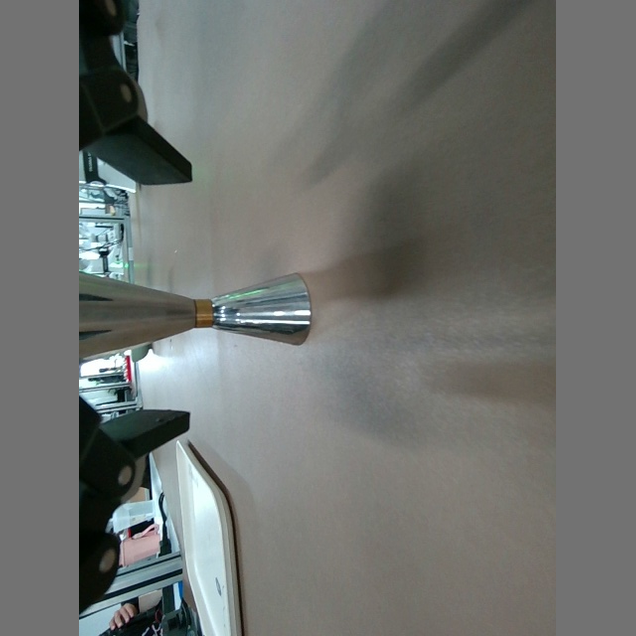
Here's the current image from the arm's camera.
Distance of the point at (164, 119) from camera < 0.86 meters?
Yes.
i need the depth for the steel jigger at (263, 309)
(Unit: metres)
0.200 meters.
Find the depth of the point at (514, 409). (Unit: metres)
0.099 meters.
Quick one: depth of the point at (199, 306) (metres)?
0.191 meters.
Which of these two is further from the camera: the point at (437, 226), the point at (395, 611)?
The point at (395, 611).
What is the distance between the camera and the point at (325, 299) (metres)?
0.186 meters.
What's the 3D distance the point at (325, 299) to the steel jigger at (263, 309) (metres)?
0.035 meters.
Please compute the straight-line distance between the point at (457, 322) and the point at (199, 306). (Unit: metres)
0.125 meters.
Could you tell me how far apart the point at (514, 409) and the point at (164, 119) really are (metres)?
0.691 meters.
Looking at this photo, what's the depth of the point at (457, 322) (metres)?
0.115 meters.
